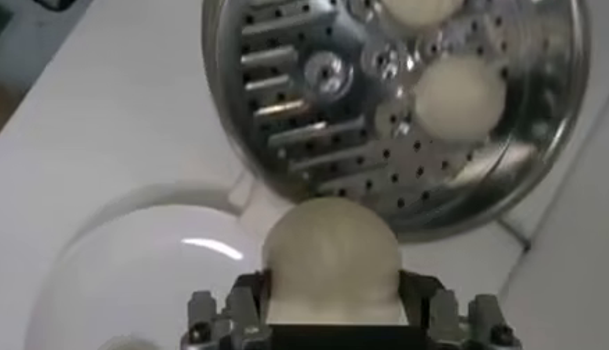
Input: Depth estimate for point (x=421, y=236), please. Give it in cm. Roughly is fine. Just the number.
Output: 33
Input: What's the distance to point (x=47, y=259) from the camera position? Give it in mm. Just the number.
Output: 499
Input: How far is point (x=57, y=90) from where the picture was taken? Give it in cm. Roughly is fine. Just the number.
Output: 50
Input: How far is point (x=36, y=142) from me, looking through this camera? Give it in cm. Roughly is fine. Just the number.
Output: 50
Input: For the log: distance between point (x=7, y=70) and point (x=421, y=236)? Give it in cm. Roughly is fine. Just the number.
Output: 101
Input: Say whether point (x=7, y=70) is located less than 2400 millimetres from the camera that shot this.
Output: Yep
